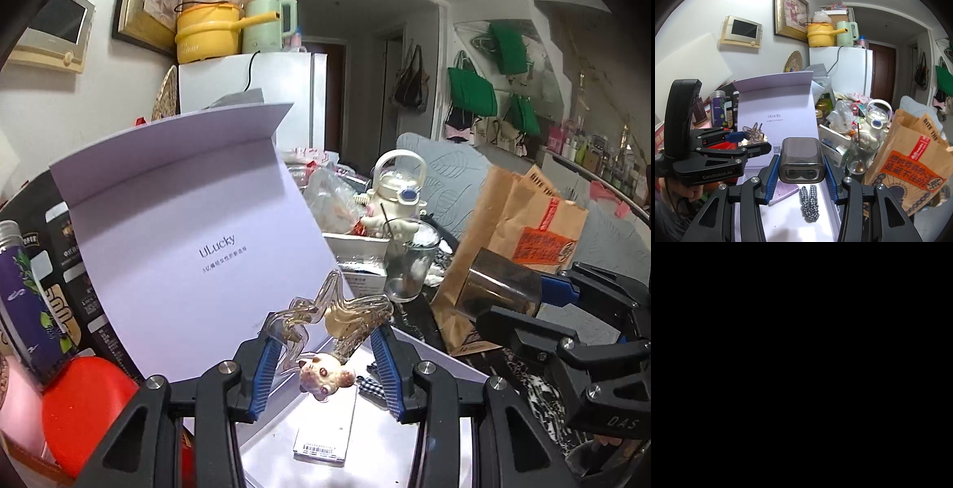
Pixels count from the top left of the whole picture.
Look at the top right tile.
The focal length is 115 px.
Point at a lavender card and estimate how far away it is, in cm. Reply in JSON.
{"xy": [783, 192], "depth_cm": 25.2}
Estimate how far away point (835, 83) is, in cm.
82.6
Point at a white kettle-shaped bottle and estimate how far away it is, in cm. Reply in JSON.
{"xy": [877, 119], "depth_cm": 30.5}
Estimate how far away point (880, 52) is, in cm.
226.9
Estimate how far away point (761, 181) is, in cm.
7.7
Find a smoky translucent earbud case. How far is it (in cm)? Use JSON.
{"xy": [801, 158], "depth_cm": 10.4}
